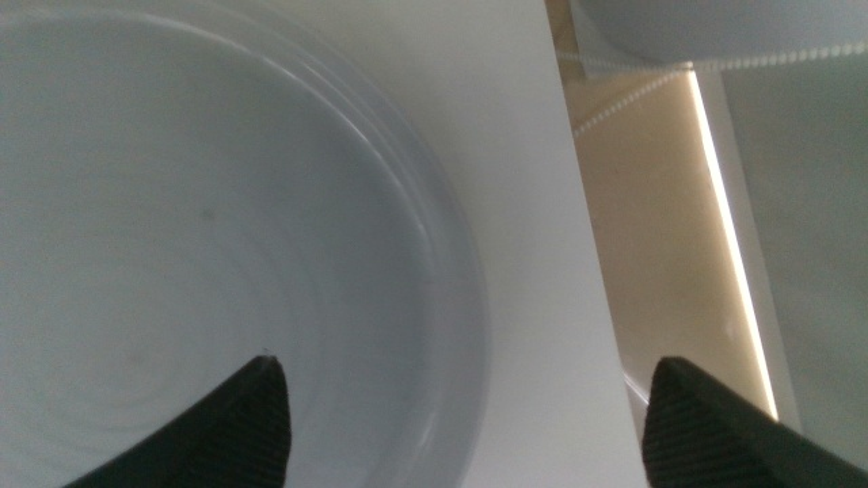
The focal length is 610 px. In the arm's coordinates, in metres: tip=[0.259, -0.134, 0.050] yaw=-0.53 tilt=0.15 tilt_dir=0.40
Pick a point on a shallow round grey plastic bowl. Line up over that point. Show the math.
Shallow round grey plastic bowl: pixel (204, 244)
Spot straight below the gripper: (437, 300)
Offset right in the picture: about -0.064 m
Offset up in the picture: about 0.020 m
Picture right, in the arm's axes = (cos(yaw), sin(yaw)) = (cos(-0.53), sin(-0.53)) = (0.863, -0.506)
Picture up, in the arm's axes = (-sin(yaw), cos(yaw)) = (0.506, 0.863)
Move = offset right * picture right + offset up * picture up = -0.064 * (0.863, -0.506) + 0.020 * (0.506, 0.863) = (-0.045, 0.050) m
Target = tip + move = (0.259, -0.134) + (-0.045, 0.050) = (0.214, -0.084) m
Length of the move = sqrt((-0.045)^2 + 0.050^2) = 0.067 m
Lined up before moving (within 0.02 m)? 0.067 >= 0.02, so no
